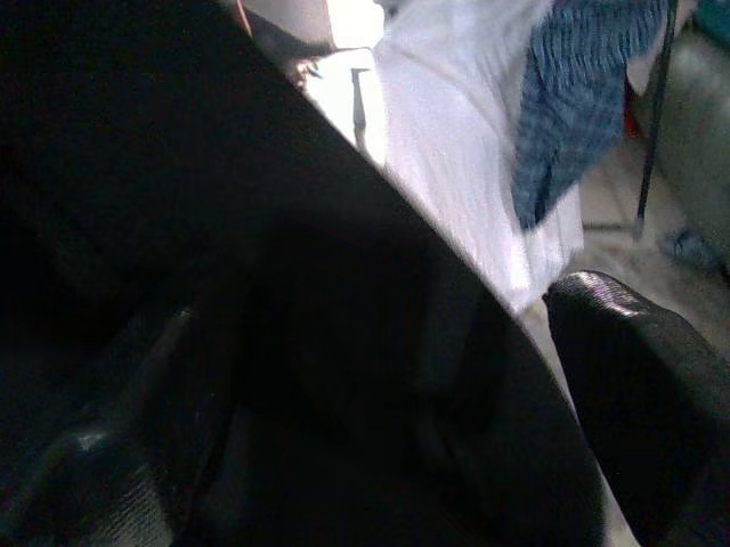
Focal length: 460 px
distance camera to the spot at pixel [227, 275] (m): 0.088
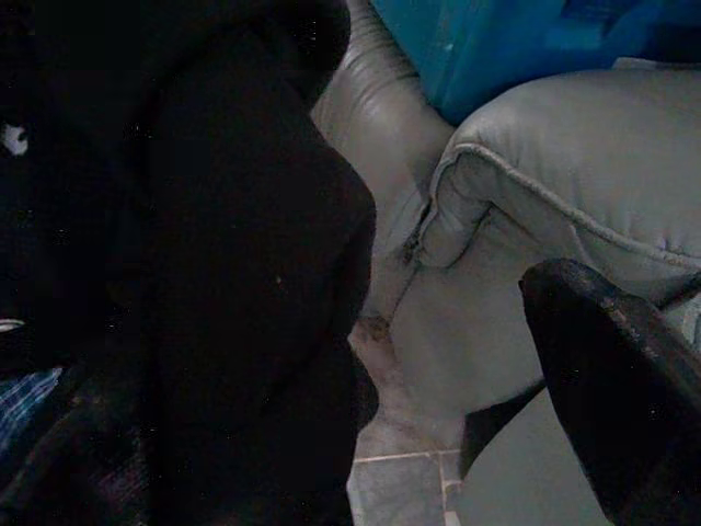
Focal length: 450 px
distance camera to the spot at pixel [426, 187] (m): 0.422
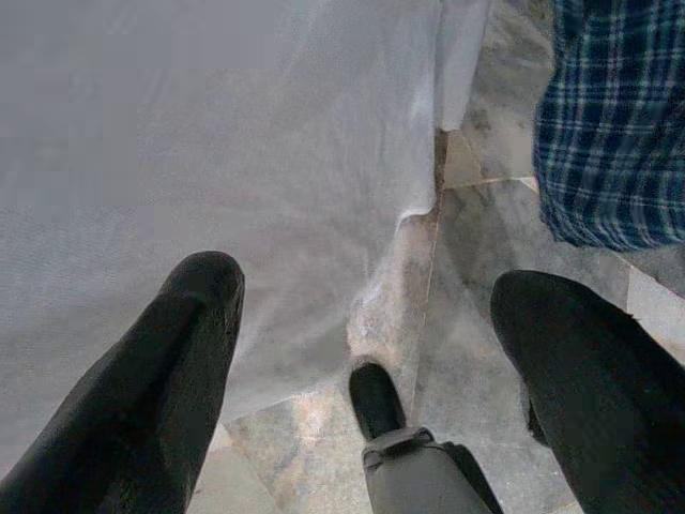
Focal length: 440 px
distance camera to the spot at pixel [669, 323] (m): 0.652
